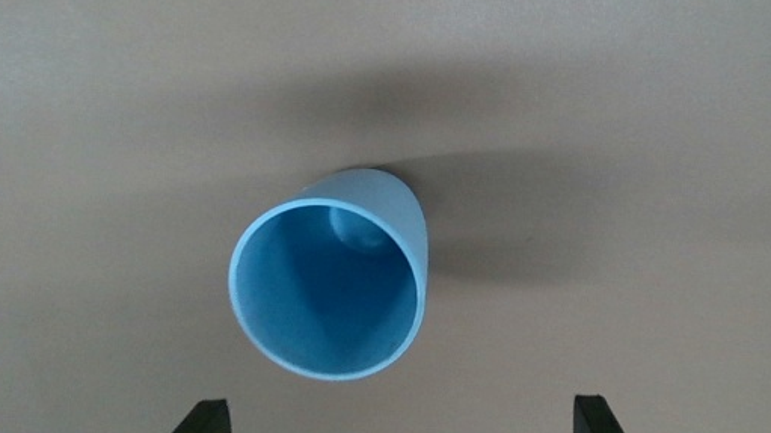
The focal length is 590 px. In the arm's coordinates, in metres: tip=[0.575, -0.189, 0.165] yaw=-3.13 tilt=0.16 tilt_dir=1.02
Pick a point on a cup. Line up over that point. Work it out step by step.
Cup: at (328, 269)
Where the gripper would land: (445, 221)
Offset right in the image ≈ -0.061 m
Offset up in the image ≈ -0.017 m
Image right, in the arm's axes = (cos(yaw), sin(yaw)) = (cos(-3.13), sin(-3.13)) = (-1.000, -0.012)
Image up, in the arm's axes = (-sin(yaw), cos(yaw)) = (0.012, -1.000)
Move = offset right × image right + offset up × image up = -0.061 × (-1.000, -0.012) + (-0.017) × (0.012, -1.000) = (0.061, 0.018) m
New position = tip + move = (0.575, -0.189) + (0.061, 0.018) = (0.636, -0.171) m
Distance to move = √(0.061² + 0.018²) = 0.064 m
Lined up to begin with (within 0.02 m)? 0.064 ≥ 0.02, so no
